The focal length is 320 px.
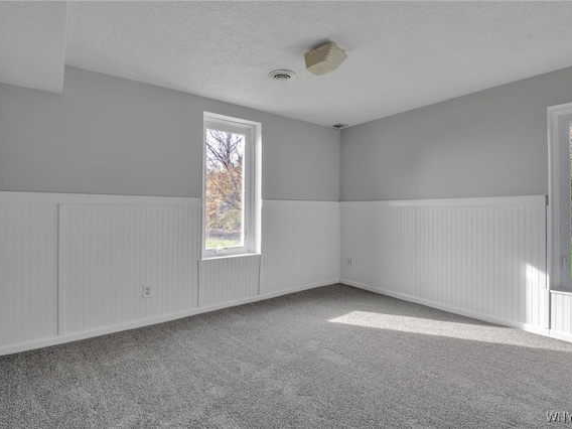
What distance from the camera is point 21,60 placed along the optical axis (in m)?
2.17

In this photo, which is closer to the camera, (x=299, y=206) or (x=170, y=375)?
(x=170, y=375)

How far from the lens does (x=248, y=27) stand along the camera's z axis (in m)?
2.19

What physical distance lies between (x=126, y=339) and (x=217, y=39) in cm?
250

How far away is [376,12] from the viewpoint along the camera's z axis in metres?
2.02

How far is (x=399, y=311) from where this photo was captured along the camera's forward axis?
3.56 m

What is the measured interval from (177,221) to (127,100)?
1227mm

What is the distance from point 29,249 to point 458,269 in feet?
13.1

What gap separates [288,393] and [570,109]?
10.6 feet

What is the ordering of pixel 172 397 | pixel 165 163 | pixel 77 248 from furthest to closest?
pixel 165 163 > pixel 77 248 > pixel 172 397

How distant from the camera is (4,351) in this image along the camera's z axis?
2.42 metres

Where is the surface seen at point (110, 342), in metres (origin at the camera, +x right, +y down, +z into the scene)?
(-1.45, 1.06, 2.67)

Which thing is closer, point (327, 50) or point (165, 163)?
point (327, 50)

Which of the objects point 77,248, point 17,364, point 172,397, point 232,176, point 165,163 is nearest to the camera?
point 172,397

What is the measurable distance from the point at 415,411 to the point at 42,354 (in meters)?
2.63

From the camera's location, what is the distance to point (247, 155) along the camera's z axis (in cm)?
402

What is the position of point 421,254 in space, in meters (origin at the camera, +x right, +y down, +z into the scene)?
(1.61, 0.47, 3.87)

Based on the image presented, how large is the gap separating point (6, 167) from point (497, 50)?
388 cm

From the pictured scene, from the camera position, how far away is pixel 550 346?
8.68 feet

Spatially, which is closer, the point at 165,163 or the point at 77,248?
the point at 77,248

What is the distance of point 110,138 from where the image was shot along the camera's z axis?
2.94 metres

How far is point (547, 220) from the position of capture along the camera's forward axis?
2.87 metres

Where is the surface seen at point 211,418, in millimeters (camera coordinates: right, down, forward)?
(-395, 1088, 1731)
